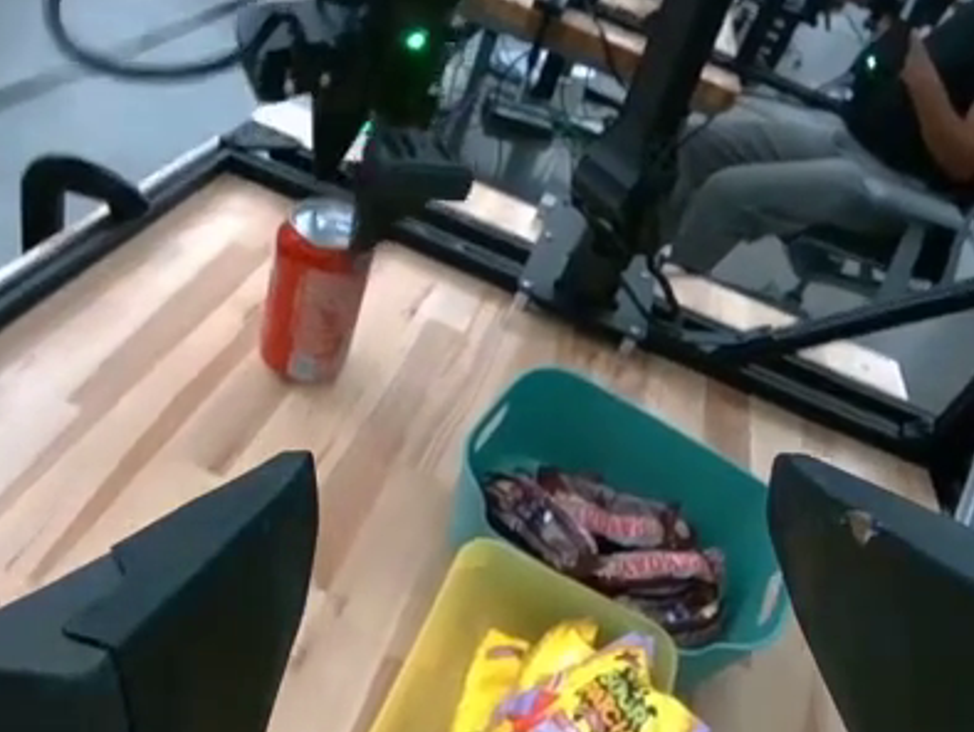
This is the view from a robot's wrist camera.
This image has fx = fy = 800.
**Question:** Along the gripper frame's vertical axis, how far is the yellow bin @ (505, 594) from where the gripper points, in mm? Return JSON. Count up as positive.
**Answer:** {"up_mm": -222}

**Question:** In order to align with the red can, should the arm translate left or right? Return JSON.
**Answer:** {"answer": "left"}

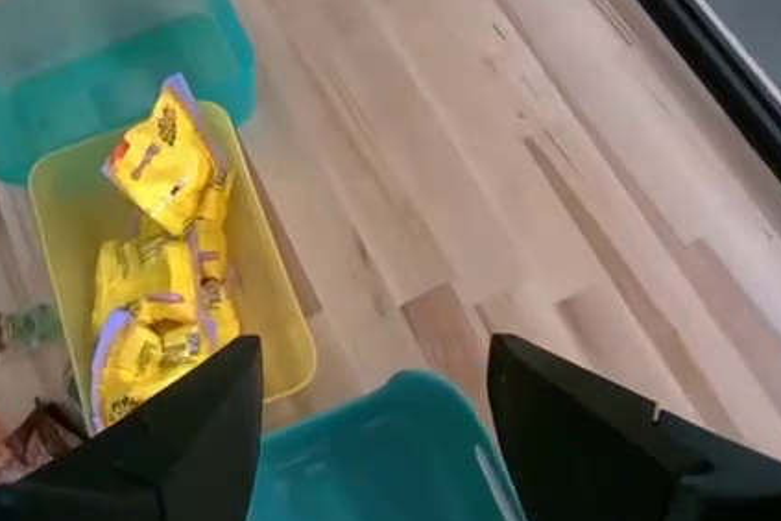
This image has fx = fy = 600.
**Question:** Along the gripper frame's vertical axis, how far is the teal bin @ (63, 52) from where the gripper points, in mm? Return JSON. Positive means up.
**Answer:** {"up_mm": 43}

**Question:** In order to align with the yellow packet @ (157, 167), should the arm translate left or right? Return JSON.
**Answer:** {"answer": "left"}

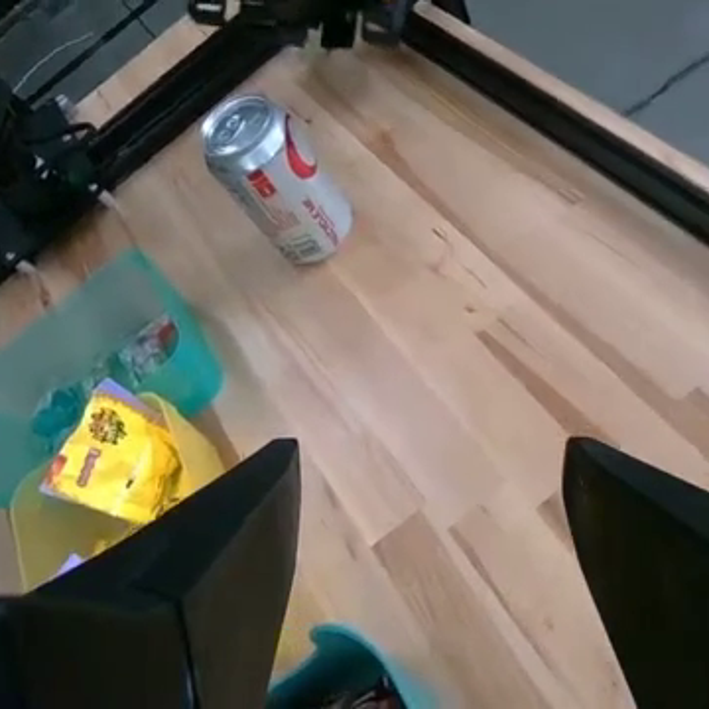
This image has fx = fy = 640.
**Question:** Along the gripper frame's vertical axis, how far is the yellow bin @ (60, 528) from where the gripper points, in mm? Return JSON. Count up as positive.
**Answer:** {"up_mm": -205}

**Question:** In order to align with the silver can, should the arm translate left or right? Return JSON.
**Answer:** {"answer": "left"}

